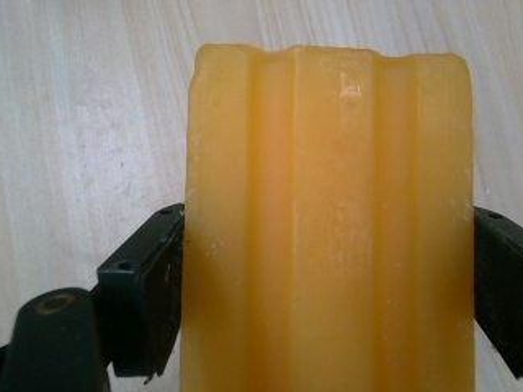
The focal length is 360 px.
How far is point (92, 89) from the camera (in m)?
0.199
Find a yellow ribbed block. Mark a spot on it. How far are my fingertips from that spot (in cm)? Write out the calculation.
Where the fingertips would meet: pixel (316, 223), depth: about 11.2 cm
Yellow ribbed block: pixel (327, 204), depth: about 8.2 cm
Forward = object depth - fingertip depth = 8.2 - 11.2 = -3.0 cm
Right of the fingertips: about 0.0 cm
Down from the fingertips: about -0.6 cm
Distance = sqrt(forward^2 + right^2 + down^2) = sqrt((-3.0)^2 + 0.0^2 + (-0.6)^2) = 3.1 cm
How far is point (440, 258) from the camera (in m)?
0.082
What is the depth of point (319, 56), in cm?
8.5
